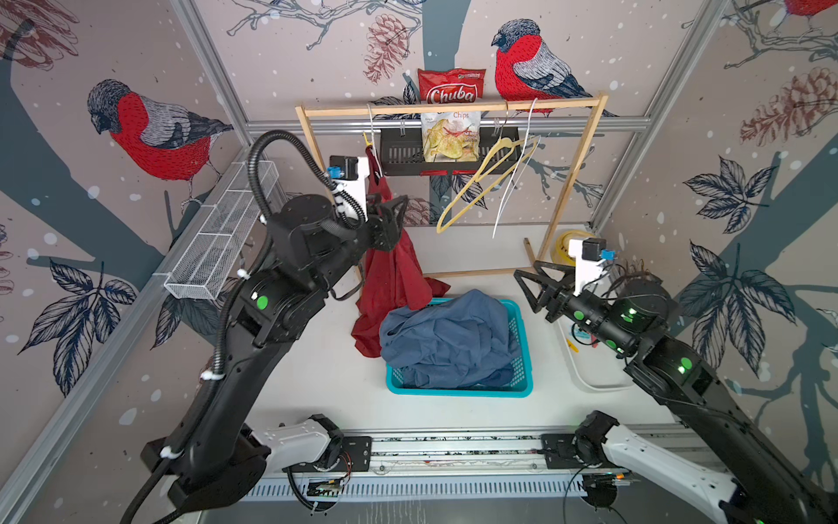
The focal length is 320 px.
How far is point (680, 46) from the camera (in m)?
0.806
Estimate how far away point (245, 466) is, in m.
0.406
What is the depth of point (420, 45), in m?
0.821
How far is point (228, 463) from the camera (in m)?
0.393
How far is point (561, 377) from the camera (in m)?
0.881
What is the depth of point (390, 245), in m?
0.472
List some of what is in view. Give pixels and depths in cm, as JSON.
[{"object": "teal plastic basket", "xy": [520, 385], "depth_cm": 79.3}, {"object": "red Chuba snack bag", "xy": [461, 85], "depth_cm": 85.5}, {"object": "yellow chips bag", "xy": [447, 136], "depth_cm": 87.0}]
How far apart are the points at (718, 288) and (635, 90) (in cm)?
58.1
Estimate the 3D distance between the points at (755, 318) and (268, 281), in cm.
94.0
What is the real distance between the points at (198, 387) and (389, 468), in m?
0.502
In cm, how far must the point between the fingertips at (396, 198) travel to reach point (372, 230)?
10.2
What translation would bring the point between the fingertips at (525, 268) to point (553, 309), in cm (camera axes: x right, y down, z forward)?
2.1, 6.3, -7.9
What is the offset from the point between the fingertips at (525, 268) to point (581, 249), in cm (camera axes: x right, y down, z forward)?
5.8, -3.6, -9.9
